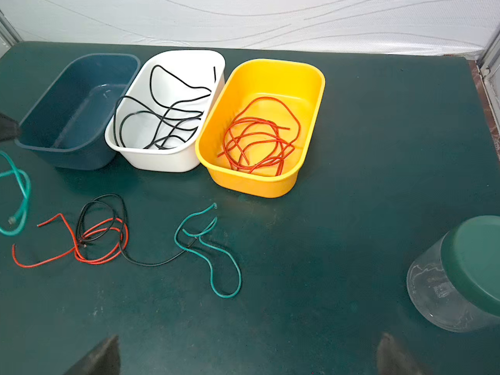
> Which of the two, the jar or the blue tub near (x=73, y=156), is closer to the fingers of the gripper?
the jar
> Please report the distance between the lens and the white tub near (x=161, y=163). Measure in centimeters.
41.5 centimetres
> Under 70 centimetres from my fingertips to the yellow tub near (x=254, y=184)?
yes
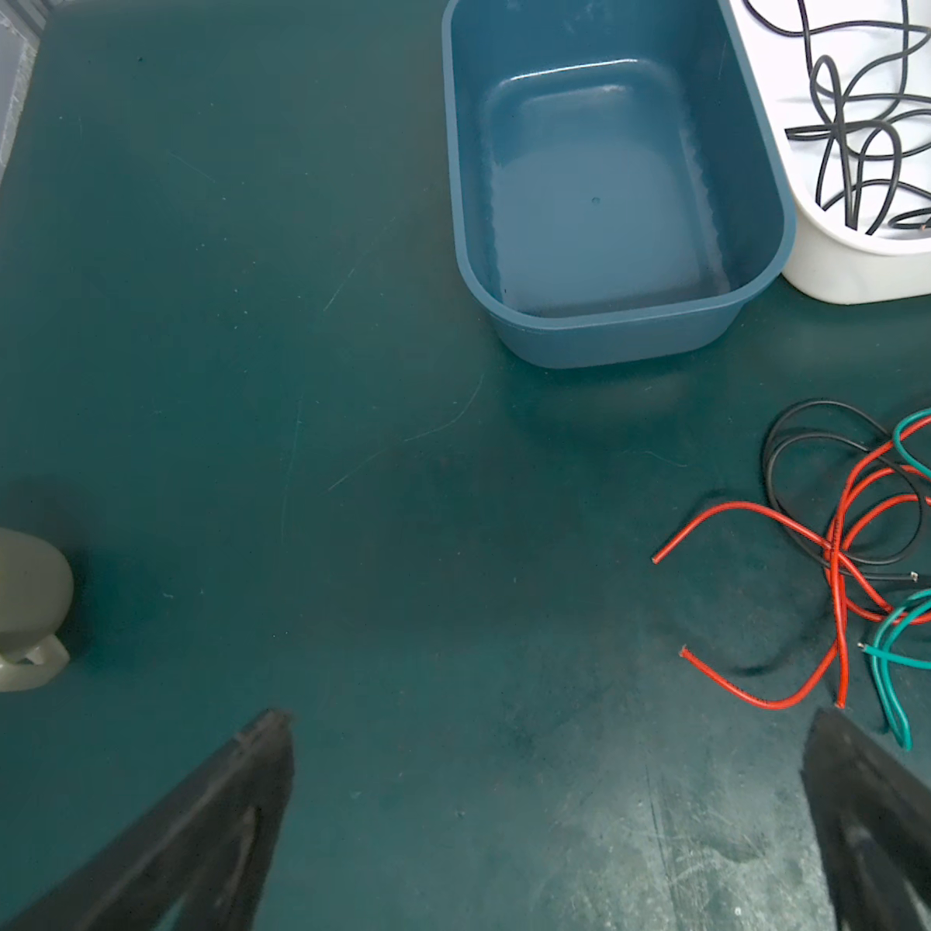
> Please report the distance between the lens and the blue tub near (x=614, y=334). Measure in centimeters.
25.1 centimetres
